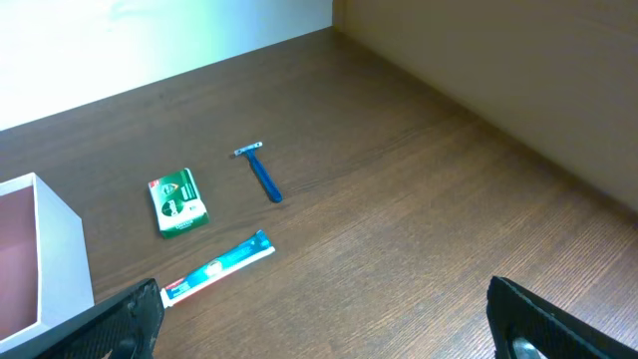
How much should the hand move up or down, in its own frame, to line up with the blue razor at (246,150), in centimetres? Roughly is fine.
10 centimetres down

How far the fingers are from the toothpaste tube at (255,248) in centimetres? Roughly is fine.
30 centimetres

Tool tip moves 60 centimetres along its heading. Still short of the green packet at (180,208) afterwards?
no

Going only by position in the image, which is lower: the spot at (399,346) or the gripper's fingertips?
the spot at (399,346)

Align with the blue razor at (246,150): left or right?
left

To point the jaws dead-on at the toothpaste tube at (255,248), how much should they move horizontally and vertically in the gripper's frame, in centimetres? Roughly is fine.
7 centimetres left, 16 centimetres down

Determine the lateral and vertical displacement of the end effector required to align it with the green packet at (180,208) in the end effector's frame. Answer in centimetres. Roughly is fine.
17 centimetres left, 13 centimetres down

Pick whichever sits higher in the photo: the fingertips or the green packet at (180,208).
the green packet at (180,208)

